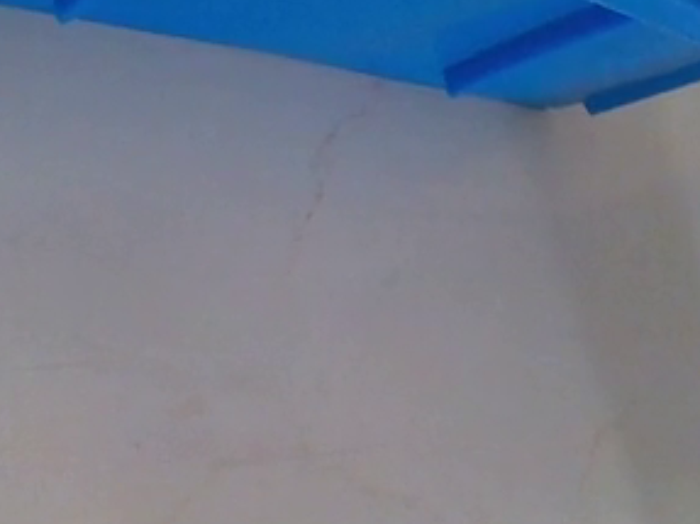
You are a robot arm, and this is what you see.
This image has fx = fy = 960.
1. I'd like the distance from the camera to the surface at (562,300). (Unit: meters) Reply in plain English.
In this image, the depth of the surface at (562,300) is roughly 0.378 m.
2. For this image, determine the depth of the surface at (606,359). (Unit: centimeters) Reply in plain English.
Looking through the camera, the surface at (606,359) is about 39.5 cm away.
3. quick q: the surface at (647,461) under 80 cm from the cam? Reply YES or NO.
YES
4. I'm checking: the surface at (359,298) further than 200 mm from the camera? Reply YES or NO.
YES
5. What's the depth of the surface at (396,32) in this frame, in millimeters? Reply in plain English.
The z-distance from the camera to the surface at (396,32) is 281 mm.
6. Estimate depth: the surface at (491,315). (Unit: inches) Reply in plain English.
The surface at (491,315) lies at roughly 13.4 in from the camera.
